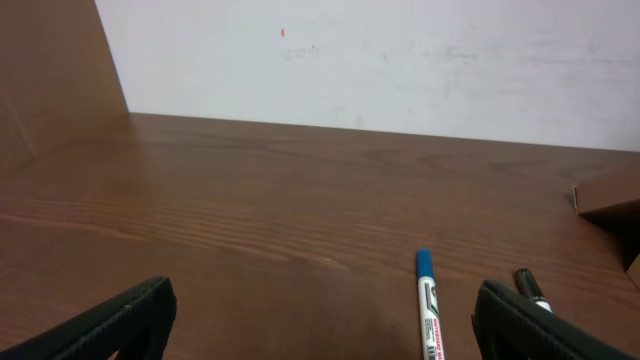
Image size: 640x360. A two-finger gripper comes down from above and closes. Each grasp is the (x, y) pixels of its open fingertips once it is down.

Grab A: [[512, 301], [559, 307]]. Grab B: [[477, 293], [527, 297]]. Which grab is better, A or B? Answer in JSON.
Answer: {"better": "A", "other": "finger_hits_object"}

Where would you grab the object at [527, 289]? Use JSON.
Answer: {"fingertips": [[508, 288], [547, 290]]}

